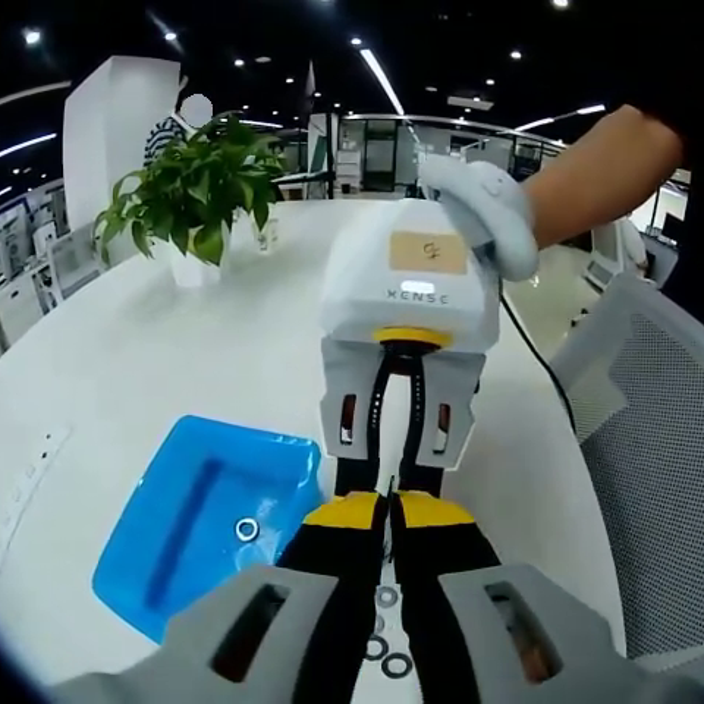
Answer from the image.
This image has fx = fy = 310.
Q: If I drew a straight line from the pale yellow label at (414,250) to the washer at (248,528), how long would it be?
A: 8.5 in
Q: Of the potted plant at (211,175) and the washer at (248,528), which has the smaller depth?
A: the washer
Q: Measure longest side of the pale yellow label at (414,250).
A: 1.0 in
Q: The blue container at (214,473) to the potted plant at (211,175), how far?
A: 17.3 in
